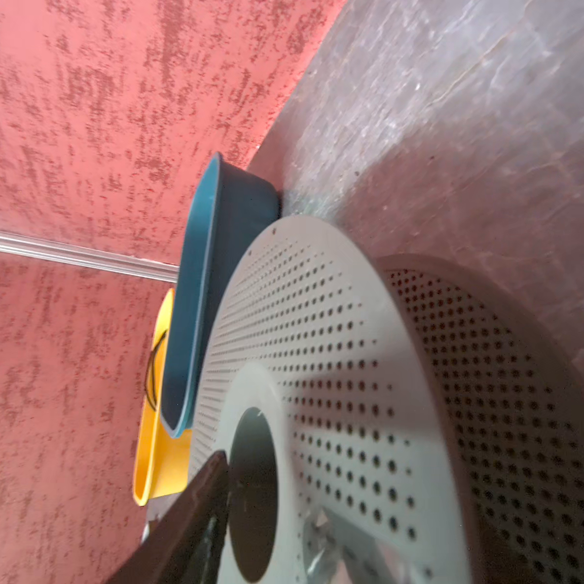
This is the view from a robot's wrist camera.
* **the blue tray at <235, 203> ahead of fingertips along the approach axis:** 225 mm
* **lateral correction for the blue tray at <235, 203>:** left
